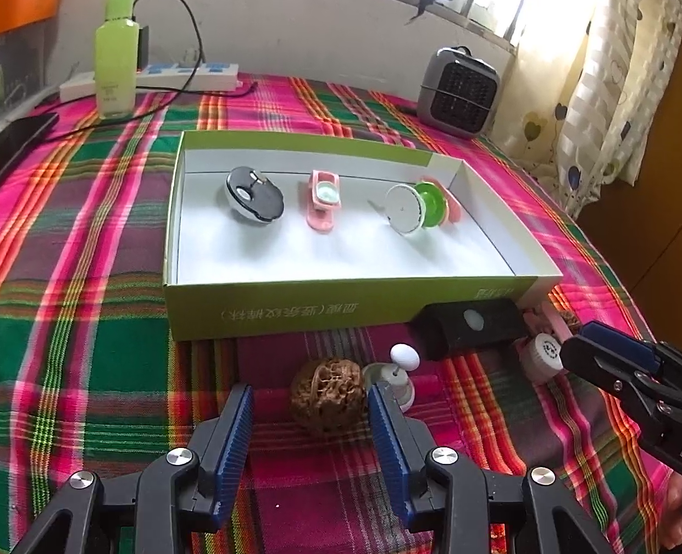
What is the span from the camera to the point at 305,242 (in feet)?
0.651

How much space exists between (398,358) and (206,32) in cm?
61.2

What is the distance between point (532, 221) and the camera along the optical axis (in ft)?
1.113

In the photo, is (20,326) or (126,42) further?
(126,42)

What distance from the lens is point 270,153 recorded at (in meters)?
0.231

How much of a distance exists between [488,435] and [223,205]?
0.201m

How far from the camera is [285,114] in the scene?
1.140 ft

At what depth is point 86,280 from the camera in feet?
0.457

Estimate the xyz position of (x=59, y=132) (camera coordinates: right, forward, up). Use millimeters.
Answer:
(-283, 235, 159)

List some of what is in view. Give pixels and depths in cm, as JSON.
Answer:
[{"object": "green bottle", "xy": [117, 52], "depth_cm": 22.6}, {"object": "small grey heater", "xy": [458, 90], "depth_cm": 42.5}, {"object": "walnut", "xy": [326, 395], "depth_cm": 11.1}, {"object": "power strip", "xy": [156, 77], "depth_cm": 32.9}, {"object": "shallow green box", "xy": [288, 310], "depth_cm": 13.7}, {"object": "black block", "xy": [469, 325], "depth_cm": 16.0}]

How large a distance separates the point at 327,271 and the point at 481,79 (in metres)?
0.427

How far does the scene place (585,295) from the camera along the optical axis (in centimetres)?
26.8

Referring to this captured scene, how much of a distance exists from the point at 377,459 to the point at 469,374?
0.073 metres

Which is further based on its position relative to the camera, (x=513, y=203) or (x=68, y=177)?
(x=513, y=203)

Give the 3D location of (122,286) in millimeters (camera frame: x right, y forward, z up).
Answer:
(-108, 143, -3)

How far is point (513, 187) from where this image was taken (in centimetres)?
39.9

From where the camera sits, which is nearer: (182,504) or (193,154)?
(182,504)

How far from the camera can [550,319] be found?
0.606ft
